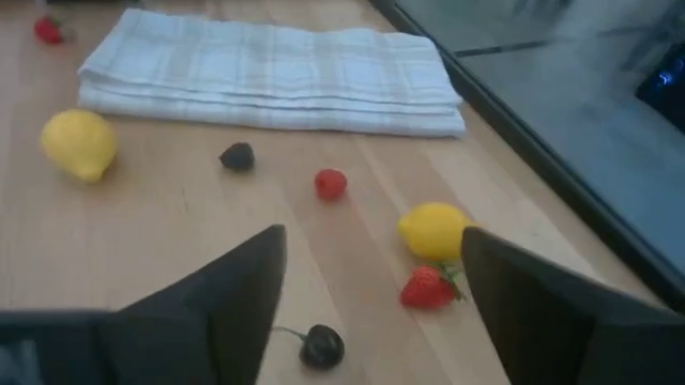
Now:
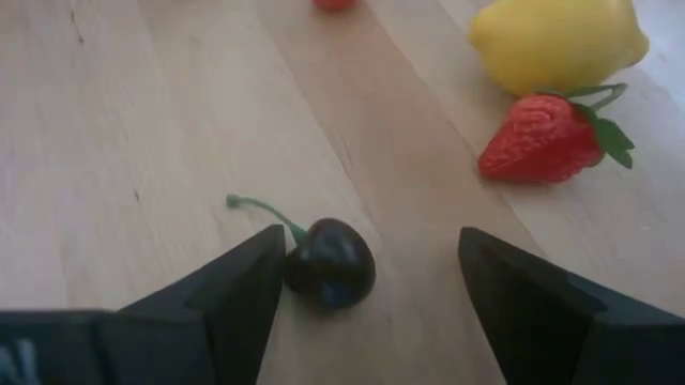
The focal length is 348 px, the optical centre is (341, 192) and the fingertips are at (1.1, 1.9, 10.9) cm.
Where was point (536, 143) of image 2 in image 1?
[426, 290]
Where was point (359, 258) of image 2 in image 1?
[337, 346]
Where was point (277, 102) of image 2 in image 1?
[296, 254]
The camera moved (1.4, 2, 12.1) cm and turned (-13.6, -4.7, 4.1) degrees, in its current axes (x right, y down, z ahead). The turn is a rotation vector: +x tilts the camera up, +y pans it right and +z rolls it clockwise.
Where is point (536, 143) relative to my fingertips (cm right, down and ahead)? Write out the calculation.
In image 1: (426, 290)
Lens distortion: small
Without the rotation = (426, 290) rotated by (13.6, 4.7, -4.1) degrees = (457, 199)
Parallax in x = 457 - 536 = -79 px
Pixels from centre = 457 - 341 = 116 px
Depth = (focal length * move right - pixels from centre * move ahead) / parallax = (348 * 1.4 - 116 * 12.1) / (-79) = (487.2 - 1403.6) / (-79) = -916.4 / (-79) = 11.6 cm
Right of the camera = (x - centre x) * depth / focal length = (536 - 341) * 11.6 / 348 = 6.5 cm
Down from the camera = (y - centre y) * depth / focal length = (143 - 192) * 11.6 / 348 = -1.6 cm
Offset = (right, down, depth) - fingertips = (6.5, -1.6, 11.6) - (1.1, 1.9, 10.9) = (5.4, -3.5, 0.7) cm
Between the fingers? no
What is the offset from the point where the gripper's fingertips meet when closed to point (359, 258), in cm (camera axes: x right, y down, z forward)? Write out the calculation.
In image 1: (337, 346)
Lens distortion: small, but the parallax is too slight for a reliable depth
Depth by eye: about 9.6 cm
Right of the camera = (x - centre x) * depth / focal length = (359 - 341) * 9.6 / 348 = 0.5 cm
Down from the camera = (y - centre y) * depth / focal length = (258 - 192) * 9.6 / 348 = 1.8 cm
Offset = (right, down, depth) - fingertips = (0.5, 1.8, 9.6) - (1.1, 1.9, 10.9) = (-0.6, -0.1, -1.3) cm
Between the fingers? yes
